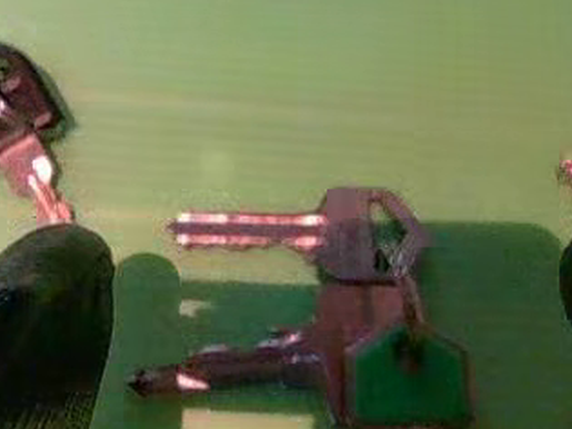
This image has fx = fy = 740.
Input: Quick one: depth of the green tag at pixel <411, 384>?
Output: 12.1 centimetres
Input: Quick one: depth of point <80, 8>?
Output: 14.9 centimetres
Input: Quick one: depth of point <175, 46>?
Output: 14.8 centimetres
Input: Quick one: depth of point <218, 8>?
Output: 15.2 centimetres
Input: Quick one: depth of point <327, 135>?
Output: 14.3 centimetres
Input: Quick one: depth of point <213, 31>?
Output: 15.0 centimetres
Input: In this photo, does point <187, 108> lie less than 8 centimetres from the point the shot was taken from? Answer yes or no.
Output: No
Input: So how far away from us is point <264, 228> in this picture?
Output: 13.3 centimetres
